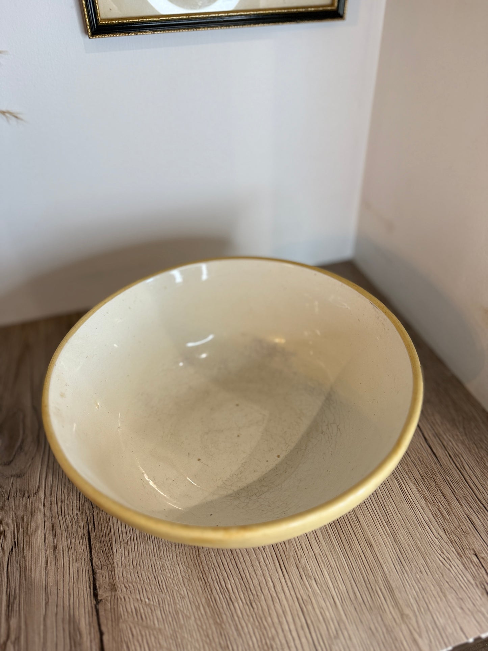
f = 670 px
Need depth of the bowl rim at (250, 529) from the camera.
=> It's roughly 438 millimetres from the lens.
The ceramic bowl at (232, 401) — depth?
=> Its depth is about 640 millimetres.
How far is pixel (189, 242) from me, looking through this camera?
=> It's about 750 millimetres away.
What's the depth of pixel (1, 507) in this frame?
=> 564 millimetres, roughly.
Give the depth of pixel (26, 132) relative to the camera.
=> About 633 millimetres from the camera.
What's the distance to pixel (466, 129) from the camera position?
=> Maybe 581 millimetres.
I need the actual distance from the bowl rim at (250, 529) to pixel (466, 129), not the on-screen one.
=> About 386 millimetres.
